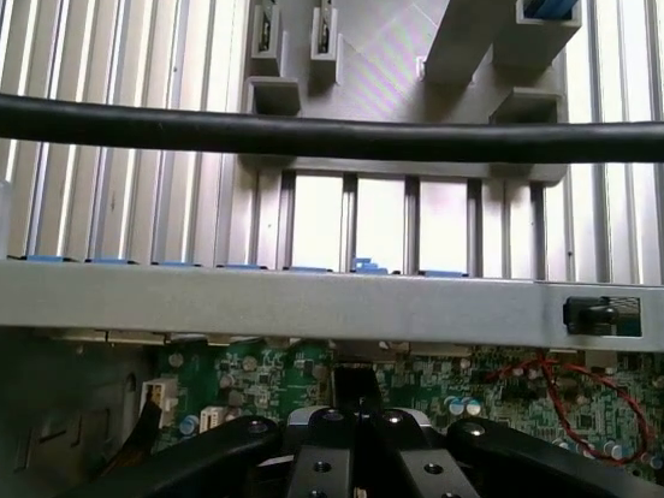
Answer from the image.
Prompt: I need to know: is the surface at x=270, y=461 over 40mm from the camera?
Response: yes

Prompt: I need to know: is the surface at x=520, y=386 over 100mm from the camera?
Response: yes

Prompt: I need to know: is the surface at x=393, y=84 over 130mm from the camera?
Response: yes

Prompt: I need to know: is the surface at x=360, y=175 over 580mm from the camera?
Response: no

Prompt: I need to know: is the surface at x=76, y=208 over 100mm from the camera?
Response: yes

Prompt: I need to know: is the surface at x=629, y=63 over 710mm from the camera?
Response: no

